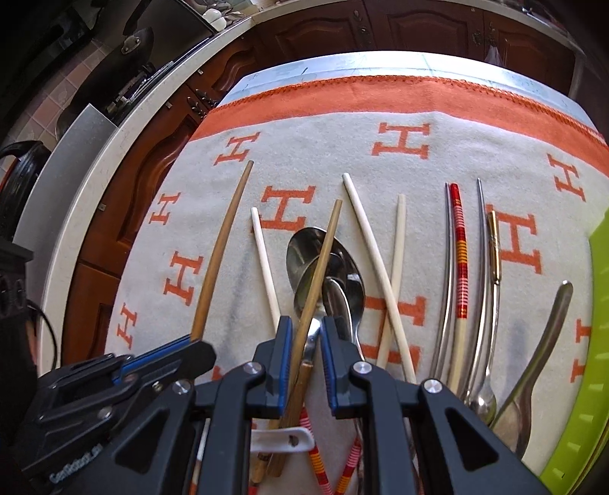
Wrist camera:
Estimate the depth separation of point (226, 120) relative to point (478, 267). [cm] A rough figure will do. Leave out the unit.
16
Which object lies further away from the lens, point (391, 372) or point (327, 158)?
point (327, 158)
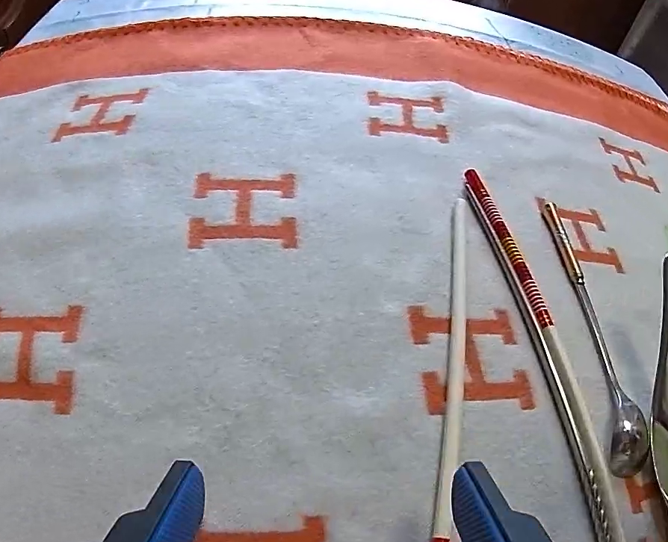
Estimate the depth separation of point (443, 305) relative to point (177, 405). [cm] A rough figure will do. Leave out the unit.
4
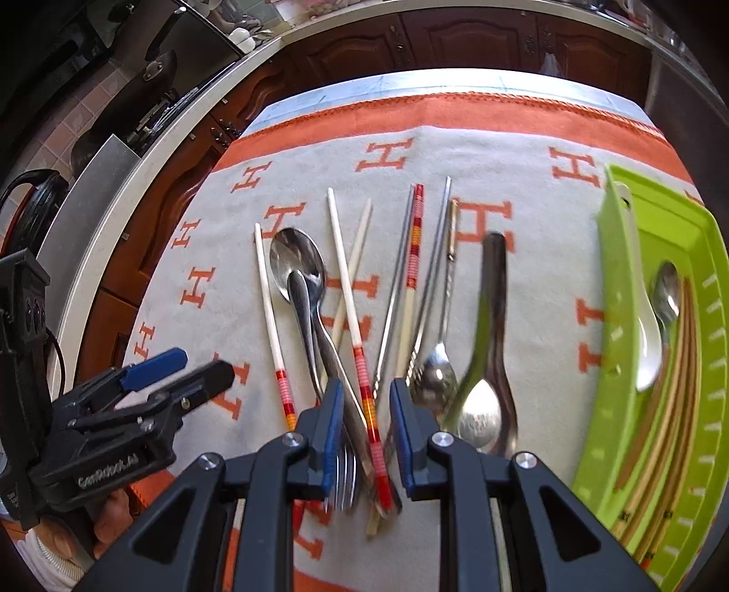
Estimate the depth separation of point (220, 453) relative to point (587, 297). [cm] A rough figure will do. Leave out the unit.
4
